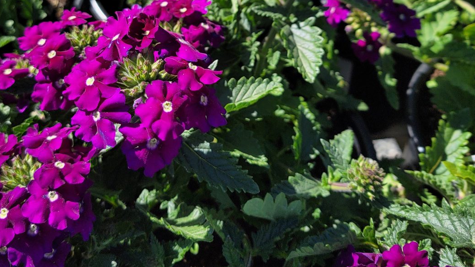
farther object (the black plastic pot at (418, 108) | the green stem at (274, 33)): The black plastic pot
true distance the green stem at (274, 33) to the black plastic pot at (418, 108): 15.2 cm
